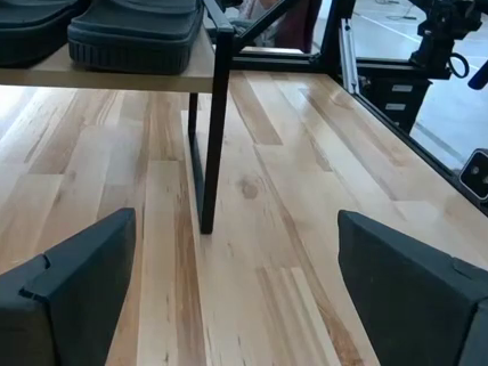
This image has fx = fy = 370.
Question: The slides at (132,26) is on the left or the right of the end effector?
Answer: Left.

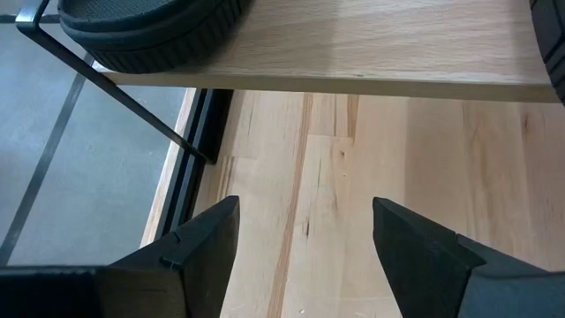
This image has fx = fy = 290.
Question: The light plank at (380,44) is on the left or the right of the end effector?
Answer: Right.

